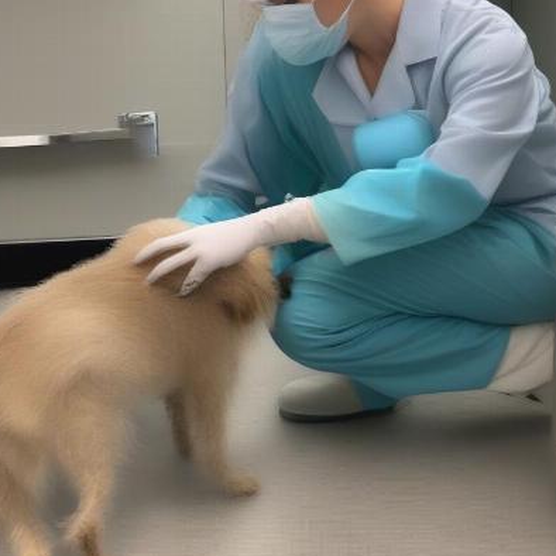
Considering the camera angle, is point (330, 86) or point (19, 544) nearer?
point (19, 544)

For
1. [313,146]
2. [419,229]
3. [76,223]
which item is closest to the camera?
[419,229]

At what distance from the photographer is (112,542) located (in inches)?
50.7

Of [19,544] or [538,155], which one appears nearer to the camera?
[19,544]

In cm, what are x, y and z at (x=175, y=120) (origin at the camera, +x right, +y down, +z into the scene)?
(-24, -37, 220)

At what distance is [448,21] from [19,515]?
0.90 metres

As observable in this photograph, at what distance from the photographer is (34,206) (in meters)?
2.24

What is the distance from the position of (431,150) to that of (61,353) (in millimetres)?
547

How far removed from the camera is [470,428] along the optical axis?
157cm

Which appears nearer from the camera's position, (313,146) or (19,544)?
(19,544)

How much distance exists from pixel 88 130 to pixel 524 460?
4.13 ft

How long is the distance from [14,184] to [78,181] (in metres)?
0.15

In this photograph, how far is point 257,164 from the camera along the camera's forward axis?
5.23ft

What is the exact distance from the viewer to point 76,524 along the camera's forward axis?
1.12m

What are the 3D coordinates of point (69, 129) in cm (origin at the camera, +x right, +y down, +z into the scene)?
(-49, -35, 218)

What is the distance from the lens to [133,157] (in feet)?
7.33

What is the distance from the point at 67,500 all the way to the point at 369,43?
0.81m

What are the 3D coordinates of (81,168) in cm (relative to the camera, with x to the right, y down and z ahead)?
(-47, -26, 223)

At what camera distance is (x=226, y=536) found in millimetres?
1298

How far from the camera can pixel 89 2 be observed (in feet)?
6.85

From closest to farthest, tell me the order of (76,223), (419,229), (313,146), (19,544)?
(19,544), (419,229), (313,146), (76,223)

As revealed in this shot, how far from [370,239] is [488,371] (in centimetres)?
31

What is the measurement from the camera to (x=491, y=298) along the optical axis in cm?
140
